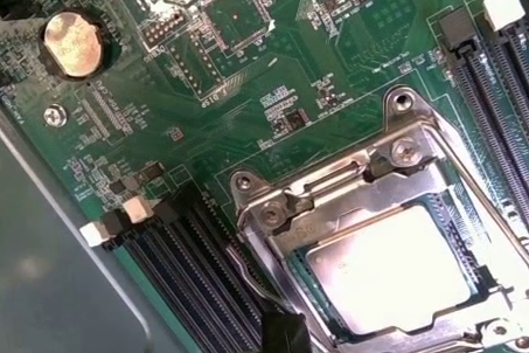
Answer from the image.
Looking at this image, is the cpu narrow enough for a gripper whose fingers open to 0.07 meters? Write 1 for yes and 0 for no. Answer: 1
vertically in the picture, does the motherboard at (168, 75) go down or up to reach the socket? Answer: down
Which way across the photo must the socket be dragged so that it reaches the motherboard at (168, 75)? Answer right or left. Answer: left
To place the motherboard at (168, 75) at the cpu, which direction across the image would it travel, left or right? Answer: right
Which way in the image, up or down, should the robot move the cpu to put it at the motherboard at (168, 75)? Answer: up
